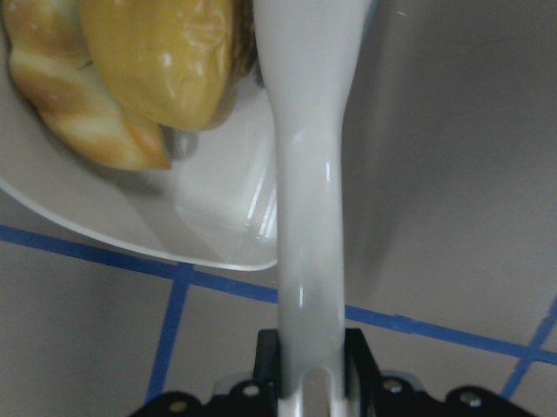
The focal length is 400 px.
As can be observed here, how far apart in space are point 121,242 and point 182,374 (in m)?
0.125

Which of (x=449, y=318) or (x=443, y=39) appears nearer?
(x=443, y=39)

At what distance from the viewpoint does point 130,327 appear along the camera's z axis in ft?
0.842

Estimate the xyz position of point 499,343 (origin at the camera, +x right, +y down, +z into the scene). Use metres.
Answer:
(0.146, 0.093, 0.270)

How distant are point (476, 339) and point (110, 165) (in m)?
0.249

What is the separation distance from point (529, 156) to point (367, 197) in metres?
0.095

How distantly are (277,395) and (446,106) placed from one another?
0.173 m

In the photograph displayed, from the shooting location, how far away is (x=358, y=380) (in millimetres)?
126

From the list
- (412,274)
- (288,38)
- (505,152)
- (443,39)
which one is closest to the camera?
(288,38)

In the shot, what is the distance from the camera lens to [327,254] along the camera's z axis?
0.423 ft

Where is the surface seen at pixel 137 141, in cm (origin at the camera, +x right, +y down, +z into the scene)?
(-6.7, -2.9, 18.3)

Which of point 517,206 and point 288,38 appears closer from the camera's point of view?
point 288,38

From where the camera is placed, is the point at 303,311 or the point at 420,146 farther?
the point at 420,146

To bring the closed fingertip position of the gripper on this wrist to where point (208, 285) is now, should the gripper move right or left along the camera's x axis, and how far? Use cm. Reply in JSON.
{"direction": "left", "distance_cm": 5.8}

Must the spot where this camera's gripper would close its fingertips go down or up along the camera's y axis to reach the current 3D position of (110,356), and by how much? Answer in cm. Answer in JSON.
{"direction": "down", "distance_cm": 3.9}

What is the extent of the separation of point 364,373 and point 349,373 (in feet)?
0.052

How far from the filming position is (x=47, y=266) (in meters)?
0.242

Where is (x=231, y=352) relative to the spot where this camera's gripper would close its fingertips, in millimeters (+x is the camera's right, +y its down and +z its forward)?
(-46, 37, 106)

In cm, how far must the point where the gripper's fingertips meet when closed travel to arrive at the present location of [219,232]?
9.0

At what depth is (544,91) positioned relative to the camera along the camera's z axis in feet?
0.714

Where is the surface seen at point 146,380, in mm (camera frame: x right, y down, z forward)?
(-92, 118, 270)

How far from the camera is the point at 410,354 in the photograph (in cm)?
27.1

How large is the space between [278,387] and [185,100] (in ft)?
0.362

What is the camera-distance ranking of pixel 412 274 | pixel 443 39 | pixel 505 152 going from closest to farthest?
pixel 443 39, pixel 505 152, pixel 412 274

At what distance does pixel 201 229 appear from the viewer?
0.724 feet

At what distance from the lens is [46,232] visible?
0.234 metres

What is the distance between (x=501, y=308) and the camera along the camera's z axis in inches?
10.29
